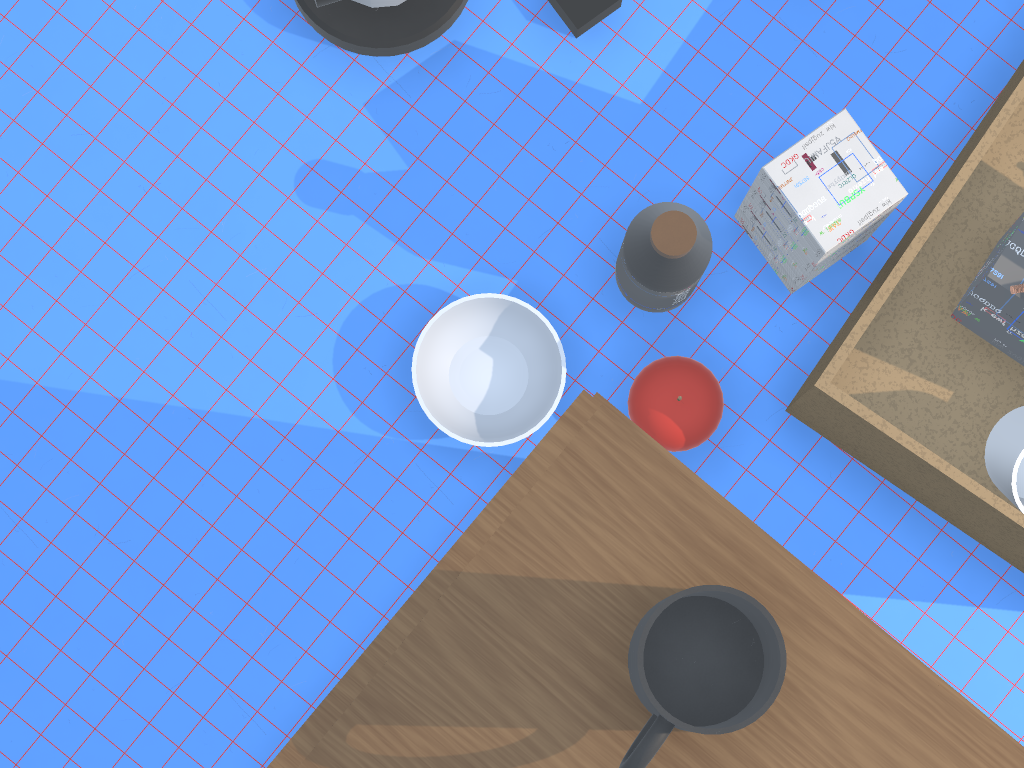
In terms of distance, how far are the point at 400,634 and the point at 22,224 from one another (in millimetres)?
647

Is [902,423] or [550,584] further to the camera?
[902,423]

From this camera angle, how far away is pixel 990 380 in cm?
200.9

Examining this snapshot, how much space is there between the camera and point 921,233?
185.0cm

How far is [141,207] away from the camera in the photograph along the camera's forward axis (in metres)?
2.015

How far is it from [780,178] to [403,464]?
0.358 meters

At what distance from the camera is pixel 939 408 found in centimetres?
200.6

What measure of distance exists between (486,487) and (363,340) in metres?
0.136

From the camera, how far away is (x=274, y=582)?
1.988 metres

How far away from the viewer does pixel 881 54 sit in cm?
203.6

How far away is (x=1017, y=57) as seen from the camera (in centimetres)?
203.7

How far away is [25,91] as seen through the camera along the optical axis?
6.637 feet

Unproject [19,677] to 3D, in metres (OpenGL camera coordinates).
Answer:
(-0.345, -0.206, -1.979)

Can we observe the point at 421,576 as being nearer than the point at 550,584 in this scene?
No

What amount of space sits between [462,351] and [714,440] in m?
0.190

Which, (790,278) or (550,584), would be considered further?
(790,278)

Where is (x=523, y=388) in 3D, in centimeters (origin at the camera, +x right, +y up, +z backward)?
(0.8, -0.3, -200.1)
